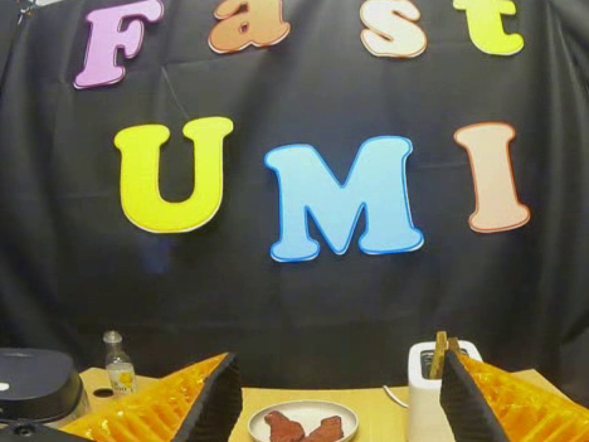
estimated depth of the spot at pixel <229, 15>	40 inches
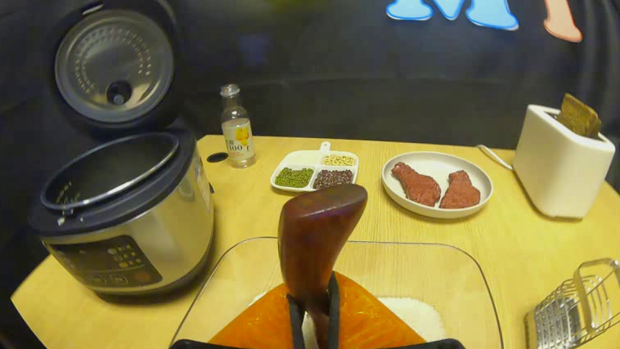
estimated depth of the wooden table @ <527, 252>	10 inches
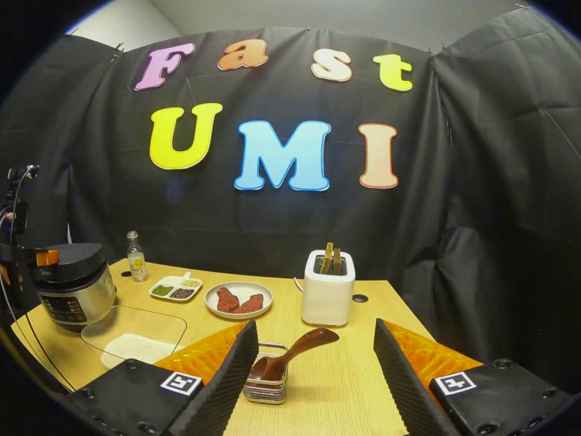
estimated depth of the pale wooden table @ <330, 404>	10 inches
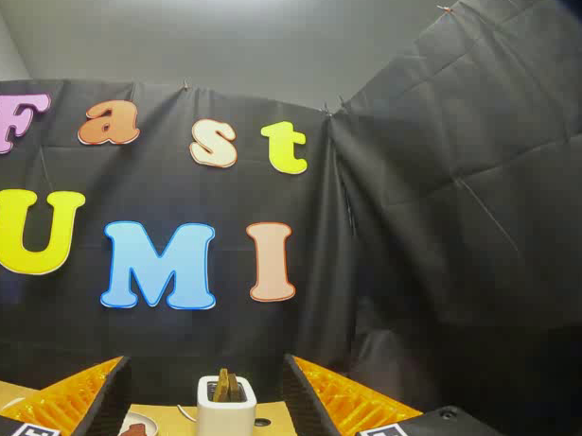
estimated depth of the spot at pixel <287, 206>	45 inches
